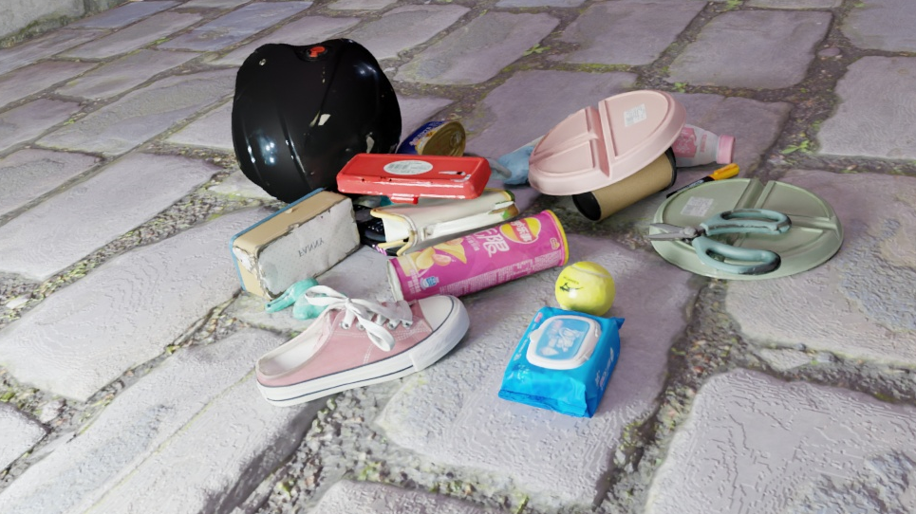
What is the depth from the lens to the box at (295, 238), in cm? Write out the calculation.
Opposite edges: (236, 272), (353, 210)
Actual size across the line of sight ≈ 17.4 cm
Size in the image = √((353 − 236)² + (272 − 210)²) = 132 px
Focal length ≈ 870 px
Distance = focal length × actual size ÷ size in the image = 870 × 17.4 ÷ 132 = 114.7 cm
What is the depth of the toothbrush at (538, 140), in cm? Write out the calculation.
Opposite edges: (513, 151), (571, 113)
Actual size across the line of sight ≈ 11.2 cm
Size in the image = √((571 − 513)² + (151 − 113)²) = 69 px
Distance = focal length × actual size ÷ size in the image = 870 × 11.2 ÷ 69 = 141.2 cm
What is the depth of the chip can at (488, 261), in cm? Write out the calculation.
Opposite edges: (390, 286), (566, 233)
Actual size across the line of sight ≈ 22.0 cm
Size in the image = √((566 − 390)² + (286 − 233)²) = 184 px
Distance = focal length × actual size ÷ size in the image = 870 × 22.0 ÷ 184 = 104.0 cm
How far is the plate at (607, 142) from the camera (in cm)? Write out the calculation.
Opposite edges: (528, 180), (682, 105)
Actual size across the line of sight ≈ 23.2 cm
Size in the image = √((682 − 528)² + (180 − 105)²) = 171 px
Distance = focal length × actual size ÷ size in the image = 870 × 23.2 ÷ 171 = 118.0 cm
